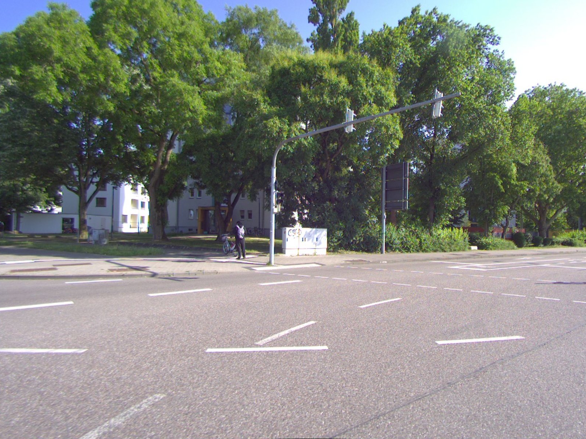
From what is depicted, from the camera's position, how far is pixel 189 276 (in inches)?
452

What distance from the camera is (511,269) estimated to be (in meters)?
13.2

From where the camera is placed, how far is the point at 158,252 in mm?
18354

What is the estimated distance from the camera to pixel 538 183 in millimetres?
34613

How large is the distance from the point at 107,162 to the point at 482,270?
3515 cm

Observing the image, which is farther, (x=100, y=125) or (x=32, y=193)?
(x=32, y=193)

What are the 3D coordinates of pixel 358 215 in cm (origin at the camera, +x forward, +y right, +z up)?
(2312, 425, 26)

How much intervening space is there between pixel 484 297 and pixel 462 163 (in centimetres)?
2330

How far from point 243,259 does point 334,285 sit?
743cm

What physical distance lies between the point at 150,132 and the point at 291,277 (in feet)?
59.5

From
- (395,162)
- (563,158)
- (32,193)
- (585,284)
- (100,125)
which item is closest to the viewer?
(585,284)

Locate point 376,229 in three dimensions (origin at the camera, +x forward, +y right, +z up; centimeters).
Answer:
(2332, 548, -66)

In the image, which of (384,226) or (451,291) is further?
(384,226)

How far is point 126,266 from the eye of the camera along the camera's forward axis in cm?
1347

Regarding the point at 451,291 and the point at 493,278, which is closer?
the point at 451,291

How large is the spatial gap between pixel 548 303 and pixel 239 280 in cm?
754

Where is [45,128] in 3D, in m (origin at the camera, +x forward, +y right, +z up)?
(28.54, -18.70, 6.64)

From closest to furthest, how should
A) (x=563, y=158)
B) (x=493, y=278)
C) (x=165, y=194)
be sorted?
(x=493, y=278)
(x=165, y=194)
(x=563, y=158)

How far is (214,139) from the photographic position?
25464 millimetres

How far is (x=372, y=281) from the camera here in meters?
10.1

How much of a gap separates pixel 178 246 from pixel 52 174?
21477 mm

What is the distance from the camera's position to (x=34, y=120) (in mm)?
28808

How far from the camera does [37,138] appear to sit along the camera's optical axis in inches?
1149
